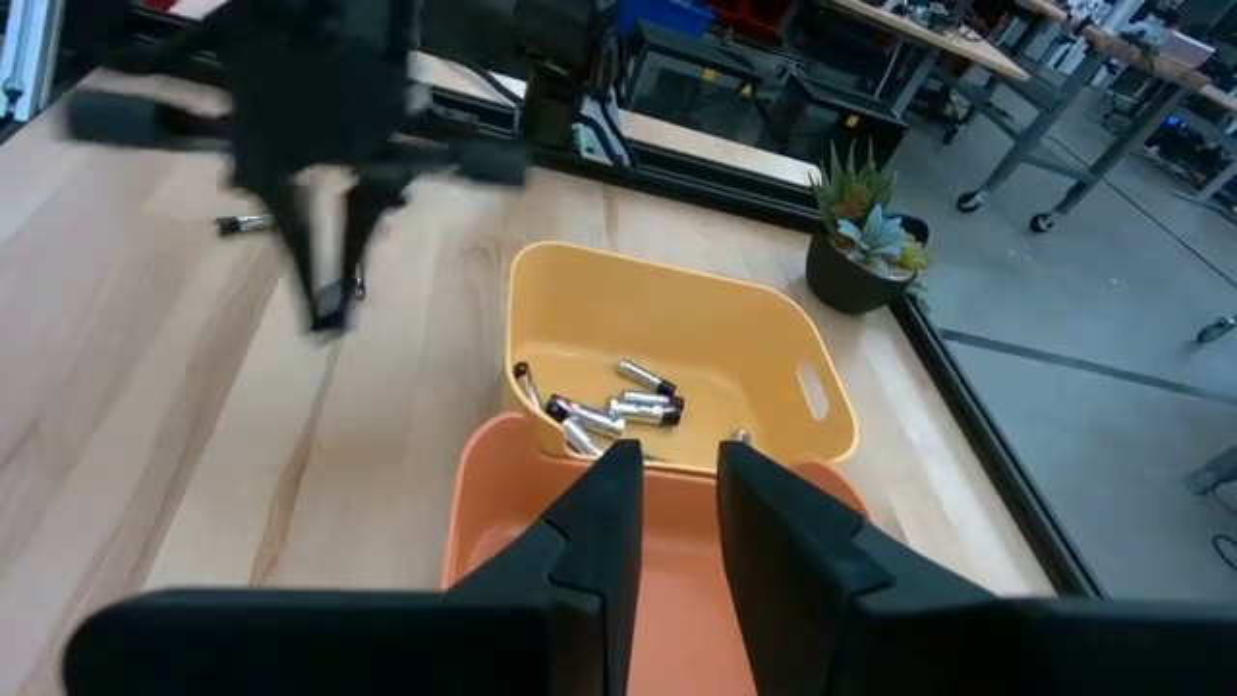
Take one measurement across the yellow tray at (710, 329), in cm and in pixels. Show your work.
Physical size ≈ 20.9 cm
Opposite edges: (508, 342), (839, 384)
Size in pixels = √((839 − 508)² + (384 − 342)²) = 334 px
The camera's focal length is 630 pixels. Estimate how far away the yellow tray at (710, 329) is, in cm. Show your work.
Depth = focal length × physical size ÷ size in pixels = 630 × 20.9 ÷ 334 = 39.4 cm
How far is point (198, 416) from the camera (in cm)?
31.1
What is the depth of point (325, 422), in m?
0.332
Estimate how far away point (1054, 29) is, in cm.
322.2
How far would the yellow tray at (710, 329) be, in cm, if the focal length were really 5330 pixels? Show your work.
Depth = focal length × physical size ÷ size in pixels = 5330 × 20.9 ÷ 334 = 333.5 cm
